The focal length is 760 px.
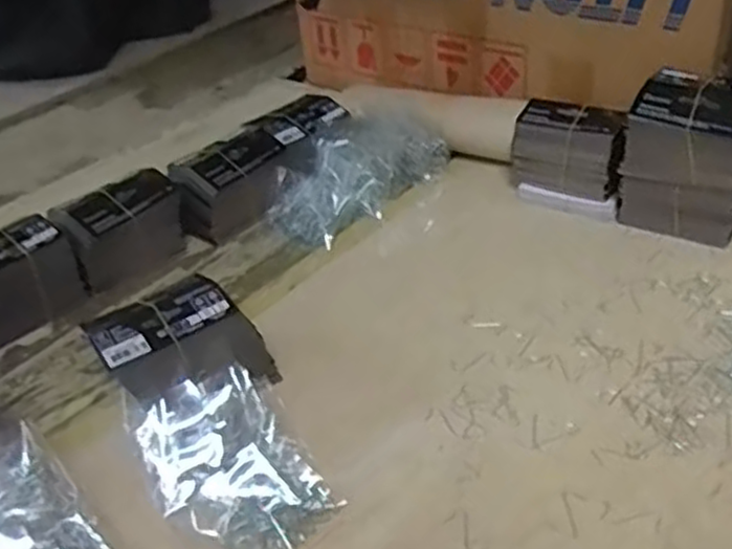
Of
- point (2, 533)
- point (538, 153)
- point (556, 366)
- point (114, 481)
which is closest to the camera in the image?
point (2, 533)

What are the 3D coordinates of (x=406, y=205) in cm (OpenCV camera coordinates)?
(4.2, -7.0, 78.3)

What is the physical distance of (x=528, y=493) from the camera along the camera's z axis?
0.476 meters

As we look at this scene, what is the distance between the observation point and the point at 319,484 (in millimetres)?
488

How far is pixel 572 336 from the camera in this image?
1.949ft

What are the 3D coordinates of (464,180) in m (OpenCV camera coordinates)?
(0.106, -0.101, 0.822)

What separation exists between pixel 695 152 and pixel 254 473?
0.429m

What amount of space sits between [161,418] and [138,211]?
250mm

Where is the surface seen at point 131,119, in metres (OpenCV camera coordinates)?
(-0.323, -0.213, 1.052)

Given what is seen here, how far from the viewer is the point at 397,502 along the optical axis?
0.484 meters

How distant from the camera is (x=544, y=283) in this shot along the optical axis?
0.656m

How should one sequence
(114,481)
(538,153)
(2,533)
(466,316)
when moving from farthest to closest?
(538,153), (466,316), (114,481), (2,533)

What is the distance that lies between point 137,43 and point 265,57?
22.7 cm

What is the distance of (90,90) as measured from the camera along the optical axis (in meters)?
1.162

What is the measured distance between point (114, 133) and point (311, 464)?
0.684 metres

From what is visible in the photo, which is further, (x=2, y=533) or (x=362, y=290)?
(x=362, y=290)

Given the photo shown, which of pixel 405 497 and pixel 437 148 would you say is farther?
pixel 437 148

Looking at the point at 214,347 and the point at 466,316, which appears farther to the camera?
the point at 466,316

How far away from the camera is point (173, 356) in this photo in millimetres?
528

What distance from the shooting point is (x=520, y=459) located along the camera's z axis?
0.501 m

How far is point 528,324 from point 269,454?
0.236m

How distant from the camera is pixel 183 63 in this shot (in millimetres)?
1191

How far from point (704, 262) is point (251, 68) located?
759mm
